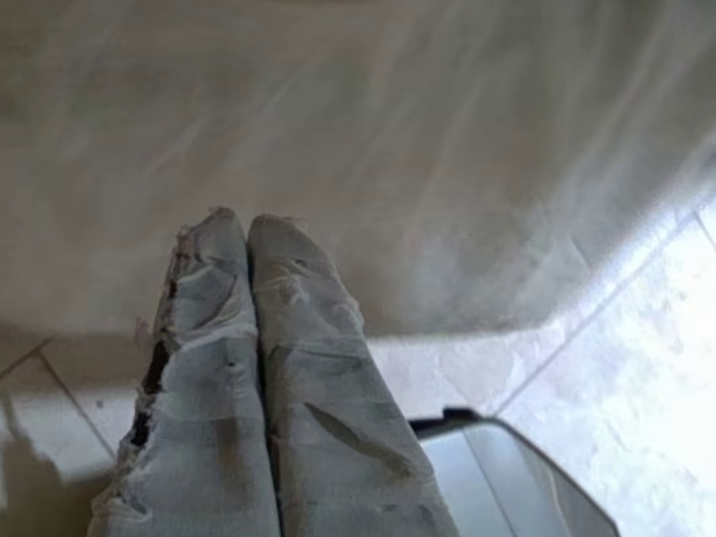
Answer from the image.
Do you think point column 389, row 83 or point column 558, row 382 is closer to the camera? Should be point column 389, row 83.
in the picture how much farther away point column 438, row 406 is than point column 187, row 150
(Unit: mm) About 575mm further away.
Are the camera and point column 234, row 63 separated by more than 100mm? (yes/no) yes
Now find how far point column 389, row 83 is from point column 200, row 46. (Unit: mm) About 79mm, straight-line.
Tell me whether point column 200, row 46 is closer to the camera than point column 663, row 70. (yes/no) yes
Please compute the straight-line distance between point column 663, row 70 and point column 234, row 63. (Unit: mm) I get 226mm.
